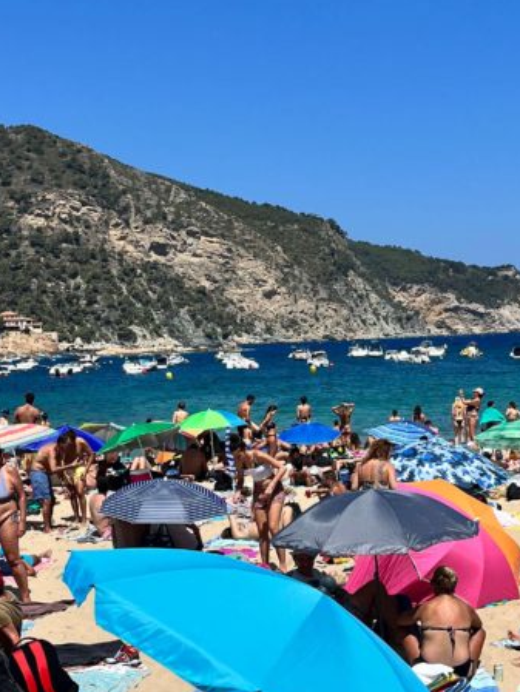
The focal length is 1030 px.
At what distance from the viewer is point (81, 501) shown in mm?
15232

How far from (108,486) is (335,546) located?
31.0ft

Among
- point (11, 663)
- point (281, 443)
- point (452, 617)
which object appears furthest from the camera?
point (281, 443)

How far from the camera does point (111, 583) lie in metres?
4.08

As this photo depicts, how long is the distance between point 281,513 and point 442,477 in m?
2.45

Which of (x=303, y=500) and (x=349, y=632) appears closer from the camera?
(x=349, y=632)

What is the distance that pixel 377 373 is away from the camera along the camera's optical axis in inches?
2827

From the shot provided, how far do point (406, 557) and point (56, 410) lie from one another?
40.3 meters

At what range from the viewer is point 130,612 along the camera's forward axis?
378 cm

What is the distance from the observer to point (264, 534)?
11.6 meters

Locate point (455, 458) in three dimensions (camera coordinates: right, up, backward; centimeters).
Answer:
(264, -153, -1374)

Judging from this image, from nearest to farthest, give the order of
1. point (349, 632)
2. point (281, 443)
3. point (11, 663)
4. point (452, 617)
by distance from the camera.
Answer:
1. point (349, 632)
2. point (11, 663)
3. point (452, 617)
4. point (281, 443)

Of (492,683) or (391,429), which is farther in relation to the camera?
(391,429)

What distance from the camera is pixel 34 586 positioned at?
11119 mm

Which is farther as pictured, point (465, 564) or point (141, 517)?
point (141, 517)

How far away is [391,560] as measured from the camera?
7.67 metres

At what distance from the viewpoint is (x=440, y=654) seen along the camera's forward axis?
702cm

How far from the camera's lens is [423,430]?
49.3 feet

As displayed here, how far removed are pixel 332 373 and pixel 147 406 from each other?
28.2 metres

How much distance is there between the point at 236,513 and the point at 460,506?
7.04m

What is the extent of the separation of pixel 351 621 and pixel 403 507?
3.15 metres

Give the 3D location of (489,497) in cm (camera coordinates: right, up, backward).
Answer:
(390, -258, -1727)

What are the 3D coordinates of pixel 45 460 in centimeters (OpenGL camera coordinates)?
(-331, -179, -1611)
